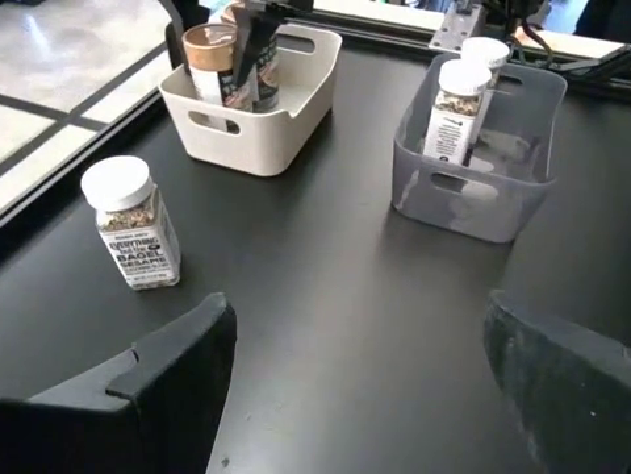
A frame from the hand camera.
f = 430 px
i need the depth for the point at column 95, row 332
In centimeters, please. Just the number.
Answer:
33.7
the depth at the point at column 462, row 211 in centimeters? Just the number.
Answer:
38.0
Report the depth value at the point at column 349, row 104. In centimeters, please. Just the number.
Answer:
55.7
